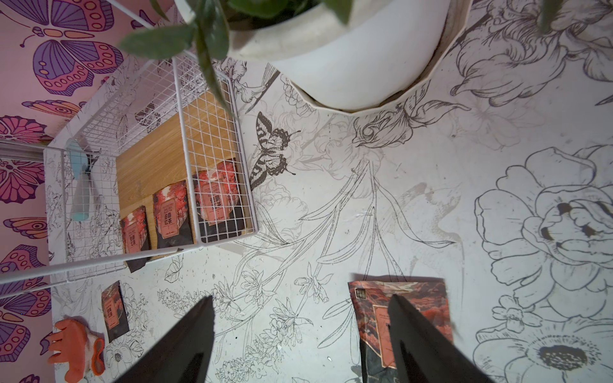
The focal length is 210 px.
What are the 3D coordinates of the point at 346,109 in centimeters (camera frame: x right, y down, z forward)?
(4.2, -6.7, 19.9)

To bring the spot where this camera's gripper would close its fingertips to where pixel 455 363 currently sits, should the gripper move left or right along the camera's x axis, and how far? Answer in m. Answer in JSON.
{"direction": "right", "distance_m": 0.043}

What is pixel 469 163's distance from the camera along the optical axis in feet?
0.553

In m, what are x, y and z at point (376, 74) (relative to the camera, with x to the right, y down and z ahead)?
(0.049, -0.068, 0.140)

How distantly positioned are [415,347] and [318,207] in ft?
0.507

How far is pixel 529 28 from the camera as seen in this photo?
0.507ft

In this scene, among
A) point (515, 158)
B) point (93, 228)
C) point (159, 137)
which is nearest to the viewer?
point (515, 158)

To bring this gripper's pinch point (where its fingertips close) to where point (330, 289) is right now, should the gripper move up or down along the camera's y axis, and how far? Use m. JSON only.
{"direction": "down", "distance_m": 0.045}

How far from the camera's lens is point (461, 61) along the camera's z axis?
17.3cm

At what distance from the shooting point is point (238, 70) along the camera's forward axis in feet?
0.936

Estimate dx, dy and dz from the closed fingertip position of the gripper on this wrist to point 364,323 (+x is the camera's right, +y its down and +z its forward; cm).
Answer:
(5.8, 6.5, 10.2)

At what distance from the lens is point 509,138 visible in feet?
0.518

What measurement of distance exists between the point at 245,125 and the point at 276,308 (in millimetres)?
209

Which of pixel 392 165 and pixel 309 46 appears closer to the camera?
pixel 309 46

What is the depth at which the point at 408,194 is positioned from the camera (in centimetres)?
18.7

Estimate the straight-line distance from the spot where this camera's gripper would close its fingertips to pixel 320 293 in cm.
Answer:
13.9

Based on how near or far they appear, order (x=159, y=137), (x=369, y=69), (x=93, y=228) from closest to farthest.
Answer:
(x=369, y=69) → (x=159, y=137) → (x=93, y=228)

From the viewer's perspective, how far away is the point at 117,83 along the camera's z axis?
437mm

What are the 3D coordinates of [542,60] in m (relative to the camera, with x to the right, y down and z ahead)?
(0.170, -0.084, 0.151)

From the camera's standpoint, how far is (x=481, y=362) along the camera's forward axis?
161 mm

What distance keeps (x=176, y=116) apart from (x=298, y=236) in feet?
0.843

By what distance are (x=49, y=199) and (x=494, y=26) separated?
96.2 centimetres

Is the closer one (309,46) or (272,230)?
(309,46)

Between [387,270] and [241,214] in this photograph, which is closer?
[387,270]

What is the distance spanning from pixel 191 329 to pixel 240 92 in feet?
0.869

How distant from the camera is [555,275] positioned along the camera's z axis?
14.5cm

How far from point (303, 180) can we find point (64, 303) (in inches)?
27.34
